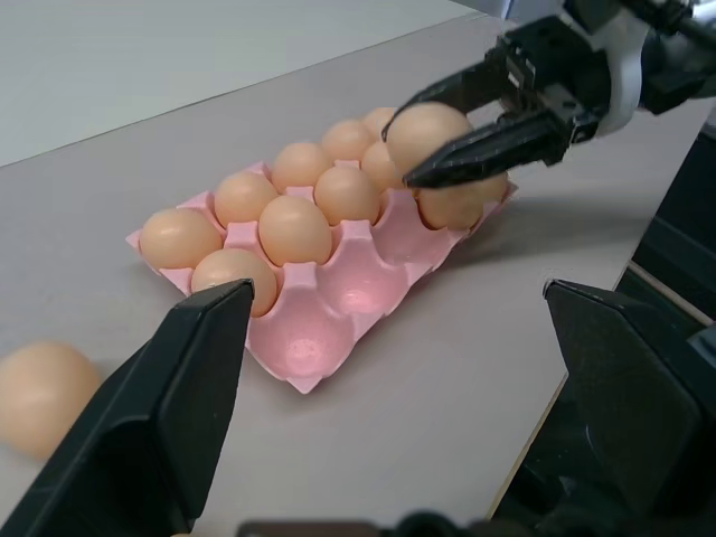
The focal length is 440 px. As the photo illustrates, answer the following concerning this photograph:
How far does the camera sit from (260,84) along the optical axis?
1.439 feet

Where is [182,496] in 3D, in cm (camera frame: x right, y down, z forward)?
(-2.6, 3.4, 6.5)

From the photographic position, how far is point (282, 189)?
0.892ft

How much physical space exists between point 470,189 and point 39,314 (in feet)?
0.800

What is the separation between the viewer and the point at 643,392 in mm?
70

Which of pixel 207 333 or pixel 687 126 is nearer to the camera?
pixel 207 333

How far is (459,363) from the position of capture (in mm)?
239

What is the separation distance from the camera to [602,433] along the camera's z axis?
0.264 feet

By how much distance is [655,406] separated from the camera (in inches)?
2.65

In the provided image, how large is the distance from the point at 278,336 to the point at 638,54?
0.213m

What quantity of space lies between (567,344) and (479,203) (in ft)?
0.621

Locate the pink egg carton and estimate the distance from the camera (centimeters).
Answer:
(335,294), 23.8 centimeters

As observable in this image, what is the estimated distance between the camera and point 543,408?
8.89 inches

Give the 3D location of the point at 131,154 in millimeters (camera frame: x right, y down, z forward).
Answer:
(-169, -86, 327)

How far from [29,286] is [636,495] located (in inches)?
10.83

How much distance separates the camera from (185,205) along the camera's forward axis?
0.819 ft

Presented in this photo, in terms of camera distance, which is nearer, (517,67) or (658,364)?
(658,364)

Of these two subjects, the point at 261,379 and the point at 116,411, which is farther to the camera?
the point at 261,379
